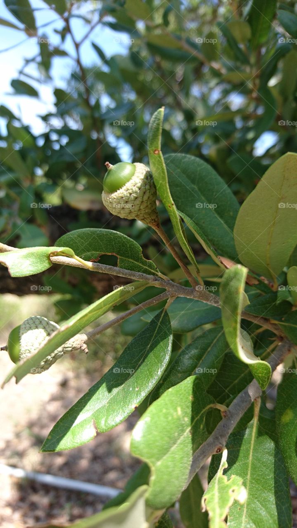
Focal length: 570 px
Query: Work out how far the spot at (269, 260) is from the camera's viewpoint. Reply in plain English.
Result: About 19.9 centimeters.
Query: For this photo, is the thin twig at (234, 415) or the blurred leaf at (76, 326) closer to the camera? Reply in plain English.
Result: Closer: the blurred leaf
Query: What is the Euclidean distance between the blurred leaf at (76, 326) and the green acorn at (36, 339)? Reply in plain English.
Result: Just about 2.1 centimeters.
